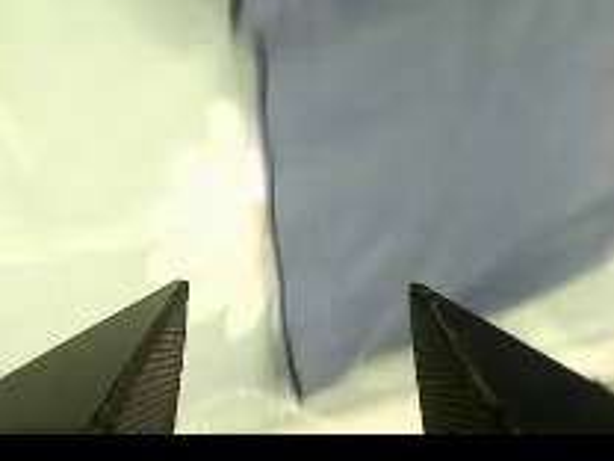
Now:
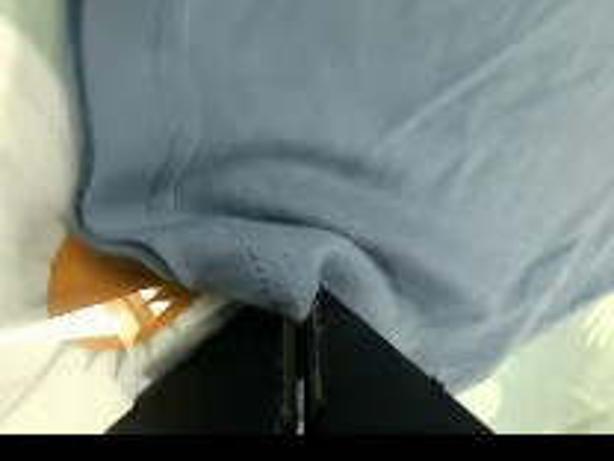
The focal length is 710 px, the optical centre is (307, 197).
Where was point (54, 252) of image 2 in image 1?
[260, 217]
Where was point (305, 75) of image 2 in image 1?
[406, 96]
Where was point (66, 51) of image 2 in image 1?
[255, 119]
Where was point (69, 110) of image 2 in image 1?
[260, 147]
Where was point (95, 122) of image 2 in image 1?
[275, 150]
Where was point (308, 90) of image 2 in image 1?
[409, 104]
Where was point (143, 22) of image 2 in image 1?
[295, 95]
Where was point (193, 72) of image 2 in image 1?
[329, 113]
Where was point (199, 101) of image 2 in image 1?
[334, 128]
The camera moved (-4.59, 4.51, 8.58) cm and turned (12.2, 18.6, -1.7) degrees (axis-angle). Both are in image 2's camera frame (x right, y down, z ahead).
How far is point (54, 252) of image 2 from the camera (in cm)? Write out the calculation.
In image 1: (260, 217)
Lens distortion: small
Without the rotation = (260, 217) rotated by (-12.2, -18.6, 1.7) degrees = (5, 376)
Shift in y = 376 - 252 = 124 px
Pixels from centre = 376 - 197 = 179 px
Depth = (focal length * move down - pixels from centre * move ahead) / shift = (710 * 4.51 - 179 * 8.58) / 124 = (3202.1 - 1535.82) / 124 = 1666.28 / 124 = 13.4 cm
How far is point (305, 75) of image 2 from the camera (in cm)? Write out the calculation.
In image 1: (406, 96)
Lens distortion: small
Without the rotation = (406, 96) rotated by (-12.2, -18.6, 1.7) degrees = (173, 249)
Shift in y = 249 - 75 = 174 px
Pixels from centre = 249 - 197 = 52 px
Depth = (focal length * move down - pixels from centre * move ahead) / shift = (710 * 4.51 - 52 * 8.58) / 174 = (3202.1 - 446.16) / 174 = 2755.94 / 174 = 15.8 cm
